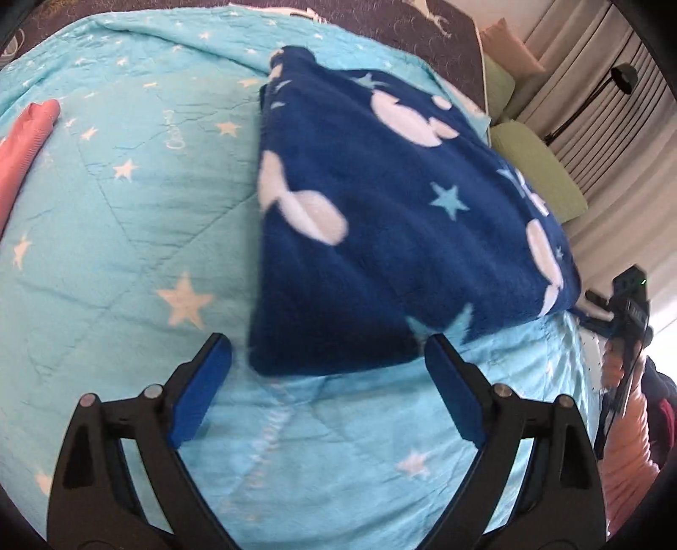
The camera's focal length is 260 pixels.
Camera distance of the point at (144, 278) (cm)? The range from the camera to the point at (144, 278) is 10.7 cm.
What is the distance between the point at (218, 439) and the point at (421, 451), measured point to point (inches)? A string stretched from the point at (218, 439) to the point at (421, 451) would measure 3.9 in.
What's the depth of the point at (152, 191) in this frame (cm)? The point at (152, 191) lies at roughly 13.0 cm from the camera.
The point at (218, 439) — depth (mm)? The distance from the camera to the point at (218, 439) is 85 mm.
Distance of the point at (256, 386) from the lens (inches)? From the viewpoint of this photo, the point at (256, 386) is 4.0 in away.
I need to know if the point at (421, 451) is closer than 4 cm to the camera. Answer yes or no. No.
